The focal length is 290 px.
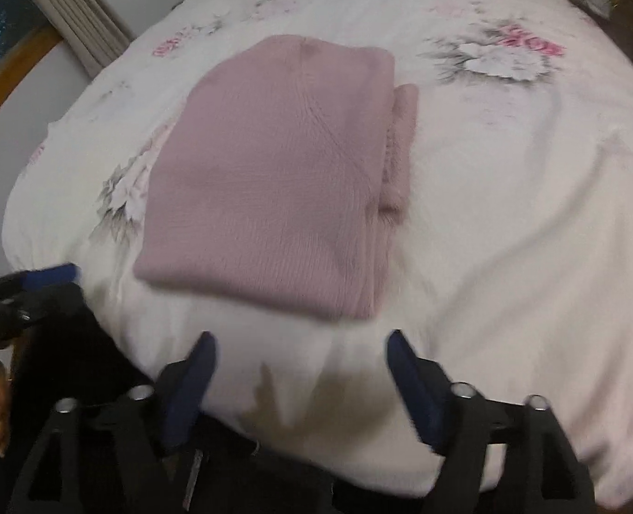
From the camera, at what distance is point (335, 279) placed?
185mm

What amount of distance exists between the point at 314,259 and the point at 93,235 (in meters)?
0.299

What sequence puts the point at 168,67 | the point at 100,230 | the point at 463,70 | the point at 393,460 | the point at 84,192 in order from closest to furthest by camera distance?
the point at 393,460
the point at 463,70
the point at 100,230
the point at 84,192
the point at 168,67

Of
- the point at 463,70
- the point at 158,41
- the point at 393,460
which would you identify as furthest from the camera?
the point at 158,41

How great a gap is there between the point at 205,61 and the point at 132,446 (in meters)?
0.563

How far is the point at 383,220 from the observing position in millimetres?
193

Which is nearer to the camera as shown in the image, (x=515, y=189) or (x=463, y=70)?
(x=515, y=189)

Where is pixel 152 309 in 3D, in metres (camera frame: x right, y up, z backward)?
(-0.148, -0.047, -0.225)

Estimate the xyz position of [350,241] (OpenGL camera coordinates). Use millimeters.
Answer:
(23, 10, -189)

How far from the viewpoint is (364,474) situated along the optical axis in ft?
0.480

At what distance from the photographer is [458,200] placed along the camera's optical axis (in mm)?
180

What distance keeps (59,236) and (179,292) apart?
309 mm

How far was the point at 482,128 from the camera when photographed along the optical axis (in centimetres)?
19.7

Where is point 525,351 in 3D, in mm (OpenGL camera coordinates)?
(129, -56, -133)

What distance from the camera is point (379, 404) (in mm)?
155

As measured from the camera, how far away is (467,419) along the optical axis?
6.4 centimetres

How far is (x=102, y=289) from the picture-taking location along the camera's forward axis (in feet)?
0.817

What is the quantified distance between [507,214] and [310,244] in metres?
0.141

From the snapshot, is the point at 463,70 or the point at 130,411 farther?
the point at 463,70

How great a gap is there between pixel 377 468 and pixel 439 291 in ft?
0.401

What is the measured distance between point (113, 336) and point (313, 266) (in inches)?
8.91

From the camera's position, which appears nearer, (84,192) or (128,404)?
(128,404)

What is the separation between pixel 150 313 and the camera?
0.225 metres
